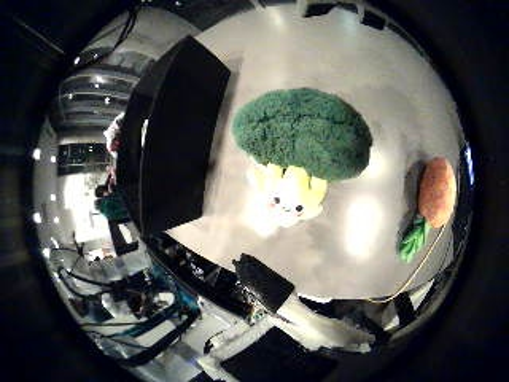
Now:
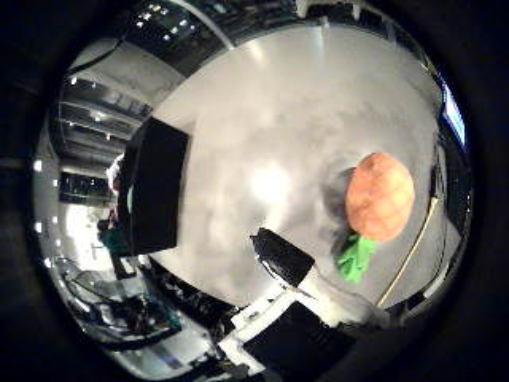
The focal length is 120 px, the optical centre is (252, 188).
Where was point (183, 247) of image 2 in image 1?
[210, 219]
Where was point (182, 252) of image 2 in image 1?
[208, 225]
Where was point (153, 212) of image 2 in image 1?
[176, 171]
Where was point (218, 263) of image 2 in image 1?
[272, 243]
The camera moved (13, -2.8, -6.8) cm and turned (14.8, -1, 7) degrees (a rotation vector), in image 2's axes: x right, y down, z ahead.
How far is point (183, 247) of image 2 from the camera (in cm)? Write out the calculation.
Same point in image 1: (210, 219)
Lens distortion: too large to triangulate
Depth: about 29.8 cm
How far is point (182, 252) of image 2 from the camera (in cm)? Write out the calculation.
Same point in image 1: (208, 225)
Lens distortion: too large to triangulate
Depth: about 30.0 cm
